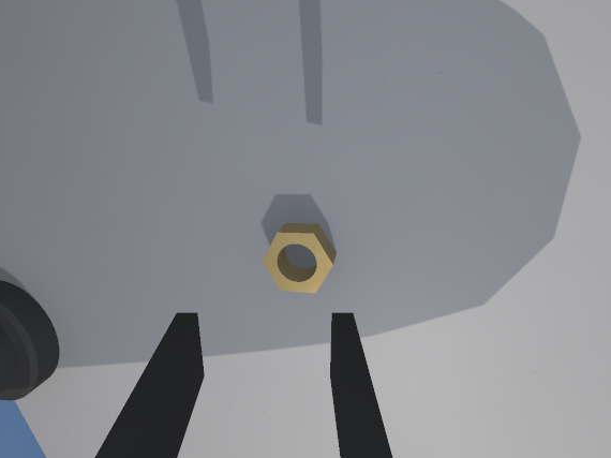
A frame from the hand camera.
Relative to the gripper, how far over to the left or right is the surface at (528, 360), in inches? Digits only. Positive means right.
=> 5.0
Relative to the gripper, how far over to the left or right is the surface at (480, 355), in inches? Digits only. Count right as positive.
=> 4.2
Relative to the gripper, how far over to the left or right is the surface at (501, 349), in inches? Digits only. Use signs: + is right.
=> 4.5
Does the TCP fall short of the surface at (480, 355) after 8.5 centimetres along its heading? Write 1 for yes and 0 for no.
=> 0
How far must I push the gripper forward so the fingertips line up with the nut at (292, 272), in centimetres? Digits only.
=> 7.4
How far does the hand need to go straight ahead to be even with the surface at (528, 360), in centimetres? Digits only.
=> 5.4
